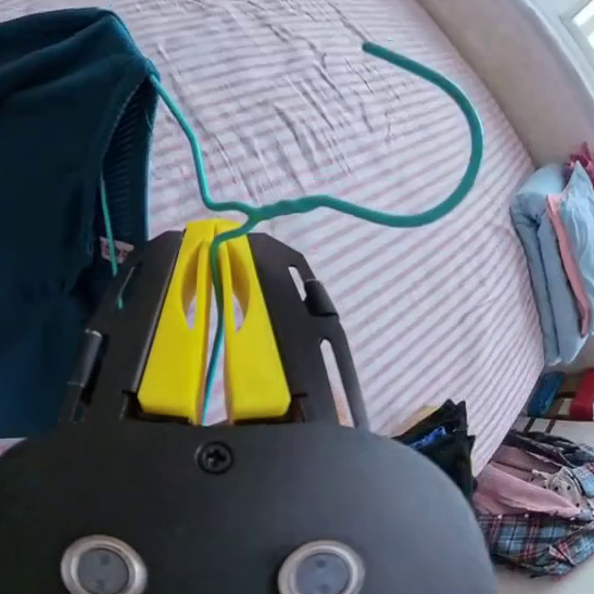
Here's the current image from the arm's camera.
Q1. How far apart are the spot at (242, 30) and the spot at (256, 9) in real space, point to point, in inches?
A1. Roughly 5.2 inches in a straight line.

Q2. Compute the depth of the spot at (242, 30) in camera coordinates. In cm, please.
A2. 60.2 centimetres.

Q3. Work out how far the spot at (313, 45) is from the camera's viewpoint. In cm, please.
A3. The depth is 68.5 centimetres.

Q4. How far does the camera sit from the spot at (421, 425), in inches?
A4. Roughly 24.8 inches from the viewpoint.

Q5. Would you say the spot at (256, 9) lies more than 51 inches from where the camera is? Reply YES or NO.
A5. NO

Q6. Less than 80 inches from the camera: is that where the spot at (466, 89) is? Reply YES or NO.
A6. YES

